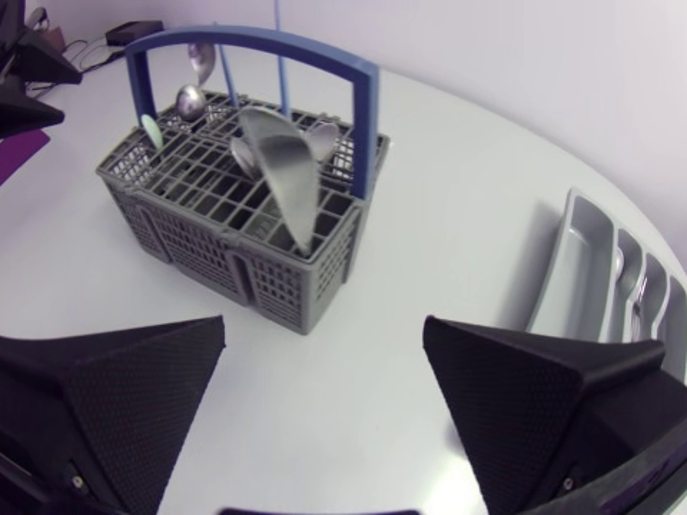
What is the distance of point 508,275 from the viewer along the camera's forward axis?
33.9 centimetres

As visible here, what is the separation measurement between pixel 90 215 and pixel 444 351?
1.439 ft

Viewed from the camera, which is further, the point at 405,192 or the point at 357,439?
the point at 405,192

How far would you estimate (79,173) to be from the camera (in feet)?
1.219

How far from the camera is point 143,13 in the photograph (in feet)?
2.499

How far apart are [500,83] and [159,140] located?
0.607 meters

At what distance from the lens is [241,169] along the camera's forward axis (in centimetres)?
22.2

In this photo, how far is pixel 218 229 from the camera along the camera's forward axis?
0.621ft

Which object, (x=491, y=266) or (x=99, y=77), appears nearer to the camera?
(x=491, y=266)

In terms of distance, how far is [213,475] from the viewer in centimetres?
20.1

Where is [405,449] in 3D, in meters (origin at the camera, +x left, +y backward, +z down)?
(-0.052, -0.230, 0.158)

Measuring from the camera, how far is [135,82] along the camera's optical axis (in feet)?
0.666

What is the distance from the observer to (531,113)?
53.3 centimetres

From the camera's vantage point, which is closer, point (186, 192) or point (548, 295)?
point (186, 192)

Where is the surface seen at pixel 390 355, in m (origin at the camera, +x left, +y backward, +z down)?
(-0.041, -0.277, 0.087)

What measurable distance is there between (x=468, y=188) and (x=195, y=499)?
0.467 metres

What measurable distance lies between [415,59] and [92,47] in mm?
1179
